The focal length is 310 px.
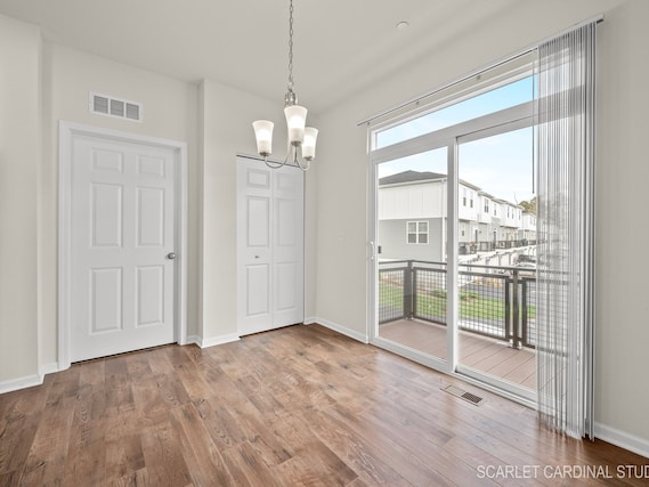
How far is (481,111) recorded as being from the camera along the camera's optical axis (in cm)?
247

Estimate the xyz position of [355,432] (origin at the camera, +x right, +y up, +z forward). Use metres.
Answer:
(0.19, -1.18, 1.92)

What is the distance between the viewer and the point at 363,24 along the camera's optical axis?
8.12 ft

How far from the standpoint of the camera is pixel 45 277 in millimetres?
2768

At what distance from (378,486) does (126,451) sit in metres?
1.41

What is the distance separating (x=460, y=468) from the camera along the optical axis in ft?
5.31

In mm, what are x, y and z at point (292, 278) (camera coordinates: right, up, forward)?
(-430, -479, 4198)

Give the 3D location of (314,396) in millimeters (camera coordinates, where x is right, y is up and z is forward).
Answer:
(-77, -1171, 2370)

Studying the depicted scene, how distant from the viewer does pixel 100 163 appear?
305 centimetres

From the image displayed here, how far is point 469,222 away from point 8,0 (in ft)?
12.8

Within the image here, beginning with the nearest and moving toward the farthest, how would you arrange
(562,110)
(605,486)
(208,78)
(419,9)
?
(605,486) < (562,110) < (419,9) < (208,78)

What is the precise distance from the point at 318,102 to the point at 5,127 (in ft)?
9.65

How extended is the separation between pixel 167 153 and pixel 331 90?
1978 millimetres

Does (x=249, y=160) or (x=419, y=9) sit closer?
(x=419, y=9)

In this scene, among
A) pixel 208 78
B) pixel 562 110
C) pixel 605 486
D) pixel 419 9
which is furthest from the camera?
pixel 208 78

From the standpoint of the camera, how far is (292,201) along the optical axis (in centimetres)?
417

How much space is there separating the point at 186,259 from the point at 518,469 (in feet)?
10.8

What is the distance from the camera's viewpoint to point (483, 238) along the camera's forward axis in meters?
2.56

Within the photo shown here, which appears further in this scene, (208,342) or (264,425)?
(208,342)

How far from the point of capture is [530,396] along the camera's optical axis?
86.6 inches

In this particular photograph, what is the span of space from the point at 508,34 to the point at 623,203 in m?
1.44

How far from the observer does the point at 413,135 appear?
304 cm

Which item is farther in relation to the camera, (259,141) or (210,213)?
(210,213)
